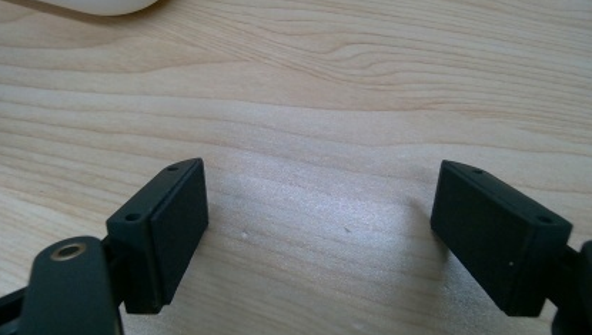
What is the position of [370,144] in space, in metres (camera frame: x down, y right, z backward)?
(-0.009, 0.028, -0.116)

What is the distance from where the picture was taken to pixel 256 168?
0.111 m

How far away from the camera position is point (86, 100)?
0.125 metres

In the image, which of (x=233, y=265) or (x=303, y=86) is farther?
(x=303, y=86)

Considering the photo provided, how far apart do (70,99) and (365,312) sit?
0.137m

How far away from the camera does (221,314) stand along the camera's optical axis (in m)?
0.089

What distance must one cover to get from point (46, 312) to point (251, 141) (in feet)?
0.263

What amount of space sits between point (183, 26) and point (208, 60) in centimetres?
2.7

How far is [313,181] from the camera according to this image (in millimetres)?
109

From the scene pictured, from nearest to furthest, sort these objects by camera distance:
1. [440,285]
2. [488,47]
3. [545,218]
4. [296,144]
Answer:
[545,218] < [440,285] < [296,144] < [488,47]

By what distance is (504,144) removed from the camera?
116 mm

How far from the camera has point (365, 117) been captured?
0.122 metres

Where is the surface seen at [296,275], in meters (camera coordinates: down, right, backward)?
(0.033, 0.000, -0.094)

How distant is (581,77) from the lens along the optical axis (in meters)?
0.132

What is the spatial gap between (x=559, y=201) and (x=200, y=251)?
0.400 feet

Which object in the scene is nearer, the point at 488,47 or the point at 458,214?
the point at 458,214

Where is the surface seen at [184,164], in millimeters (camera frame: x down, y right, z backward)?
(-1, -31, -85)

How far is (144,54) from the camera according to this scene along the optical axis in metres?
0.137

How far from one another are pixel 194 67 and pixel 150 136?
3.7 cm

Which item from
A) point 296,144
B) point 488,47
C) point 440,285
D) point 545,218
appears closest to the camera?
point 545,218

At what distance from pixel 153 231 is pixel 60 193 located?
0.227 feet

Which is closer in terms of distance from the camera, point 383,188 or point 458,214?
point 458,214

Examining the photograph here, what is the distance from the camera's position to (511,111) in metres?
0.124
